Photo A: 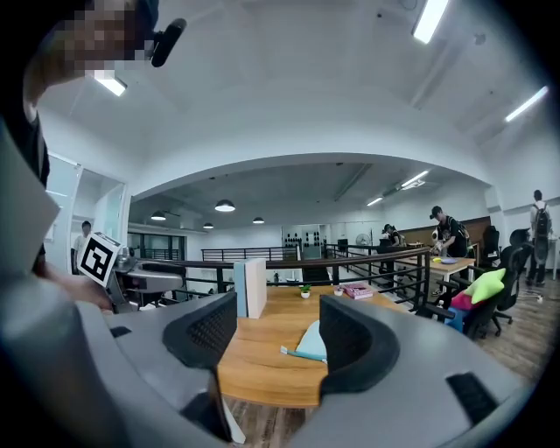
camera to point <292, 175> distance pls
The camera is 12.4 feet from point <292, 175>.

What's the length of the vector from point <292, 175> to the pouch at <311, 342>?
Somewhere around 12.9 feet.

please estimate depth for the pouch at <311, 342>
Approximately 1.3 feet.

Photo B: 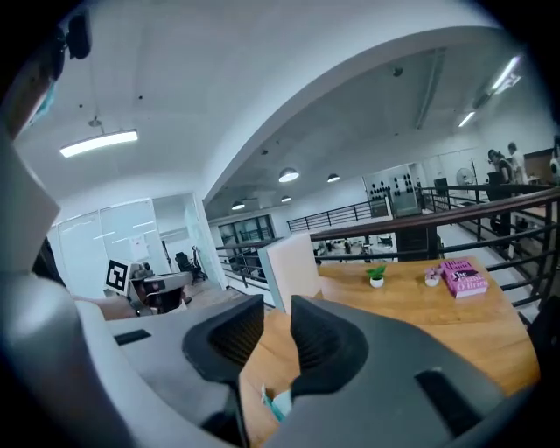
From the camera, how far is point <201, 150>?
6.9 feet or so.

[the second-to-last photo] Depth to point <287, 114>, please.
Around 4.6 feet.

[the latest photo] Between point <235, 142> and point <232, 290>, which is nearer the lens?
Point <235, 142> is nearer.

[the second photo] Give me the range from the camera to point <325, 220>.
It's roughly 19.7 feet from the lens.

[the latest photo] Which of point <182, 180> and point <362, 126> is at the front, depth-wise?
Point <182, 180> is closest.

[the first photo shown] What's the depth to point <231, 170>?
Its depth is about 4.9 feet.

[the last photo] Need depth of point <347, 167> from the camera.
Estimated at 14.8 feet.

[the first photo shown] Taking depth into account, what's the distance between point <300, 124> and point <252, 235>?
approx 17.0 feet

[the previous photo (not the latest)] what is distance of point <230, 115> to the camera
Approximately 4.8 feet.

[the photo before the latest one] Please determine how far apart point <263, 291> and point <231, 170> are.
I get 4.6 feet.

